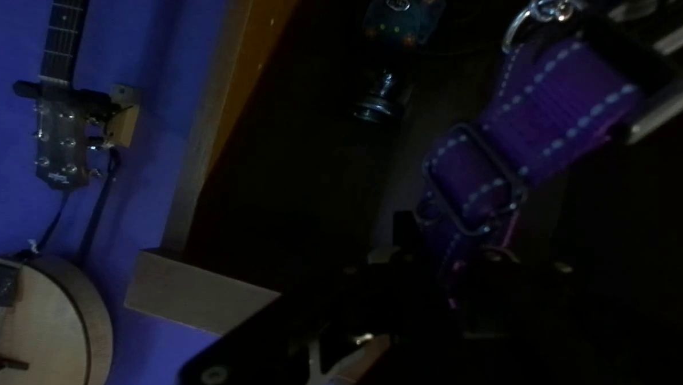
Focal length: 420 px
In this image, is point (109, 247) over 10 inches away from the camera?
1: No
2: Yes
2: Yes
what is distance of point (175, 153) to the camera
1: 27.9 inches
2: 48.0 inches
1: 27.9 inches
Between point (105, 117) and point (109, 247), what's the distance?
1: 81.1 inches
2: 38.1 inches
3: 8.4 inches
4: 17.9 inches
3: 8.4 inches
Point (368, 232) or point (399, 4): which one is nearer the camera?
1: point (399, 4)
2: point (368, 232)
1: point (399, 4)
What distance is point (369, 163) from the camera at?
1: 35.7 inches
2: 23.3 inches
2: 23.3 inches
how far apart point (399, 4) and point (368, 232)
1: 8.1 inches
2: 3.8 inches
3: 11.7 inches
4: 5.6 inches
3: 11.7 inches
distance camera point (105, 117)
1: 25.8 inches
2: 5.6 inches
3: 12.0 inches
1: 25.8 inches
